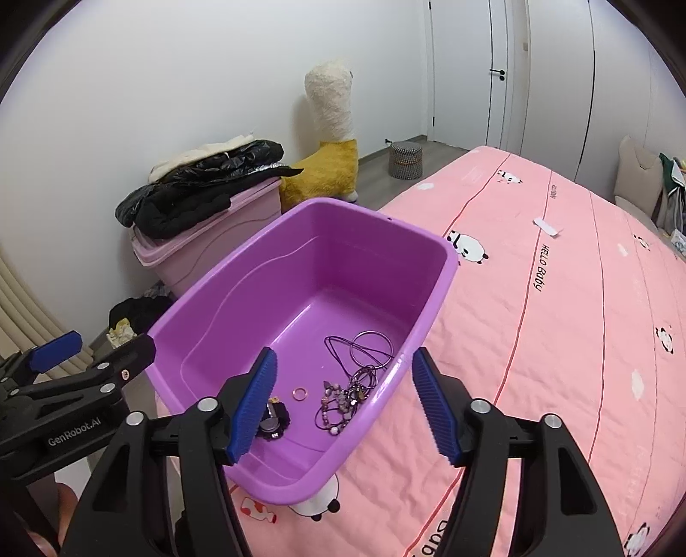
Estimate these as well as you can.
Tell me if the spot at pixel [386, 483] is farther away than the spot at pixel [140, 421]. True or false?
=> True
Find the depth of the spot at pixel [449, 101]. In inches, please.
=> 82 inches
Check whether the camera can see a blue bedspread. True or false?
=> False
